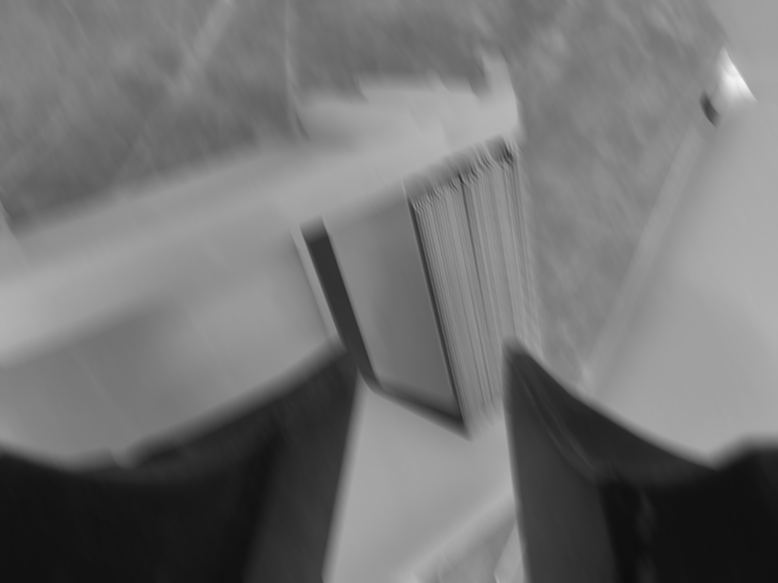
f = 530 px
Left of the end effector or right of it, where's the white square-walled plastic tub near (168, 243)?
left
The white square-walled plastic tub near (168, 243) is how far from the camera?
84 millimetres
